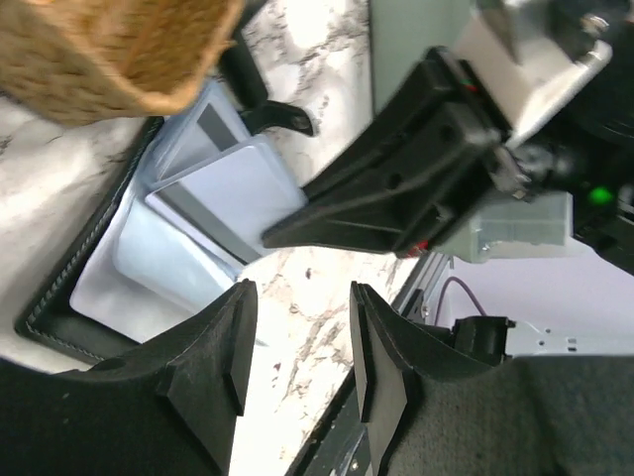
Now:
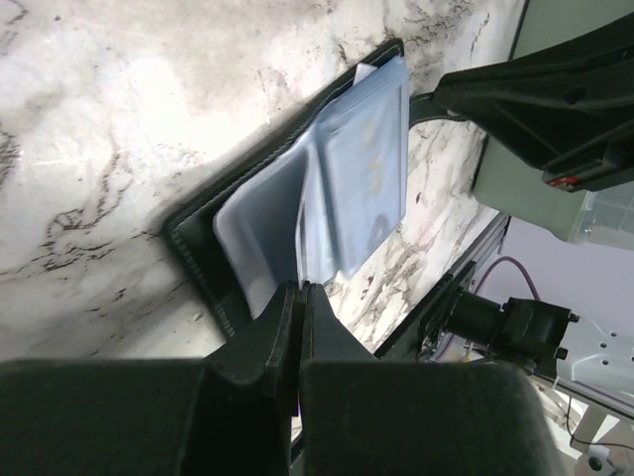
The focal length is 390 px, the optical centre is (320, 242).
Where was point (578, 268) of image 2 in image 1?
[525, 263]
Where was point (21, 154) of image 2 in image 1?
out of view
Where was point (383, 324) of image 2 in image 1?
[318, 394]
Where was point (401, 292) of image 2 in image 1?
[328, 357]
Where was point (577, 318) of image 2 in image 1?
[514, 324]
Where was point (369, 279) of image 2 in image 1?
[276, 366]
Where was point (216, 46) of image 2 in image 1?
out of view
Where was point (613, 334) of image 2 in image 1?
[548, 330]
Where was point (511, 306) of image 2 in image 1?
[458, 328]
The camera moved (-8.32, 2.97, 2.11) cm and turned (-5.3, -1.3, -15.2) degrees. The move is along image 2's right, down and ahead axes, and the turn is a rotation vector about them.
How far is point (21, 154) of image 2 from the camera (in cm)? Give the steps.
In image 1: out of view, so can't triangulate
Estimated depth: about 8.7 cm
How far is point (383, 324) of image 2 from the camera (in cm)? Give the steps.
In image 1: (318, 394)
Lens distortion: small
With the camera's turn undone = (318, 394) rotated by (5.3, 1.3, 15.2) degrees = (293, 350)
Disparity in x = 293 - 383 = -90 px
Pixels from centre = 293 - 320 = -27 px
Depth = (focal length * move right - pixels from centre * move ahead) / disparity = (390 * (-8.32) - (-27) * 2.11) / (-90) = (-3244.8 - (-56.97)) / (-90) = -3187.83 / (-90) = 35.4 cm
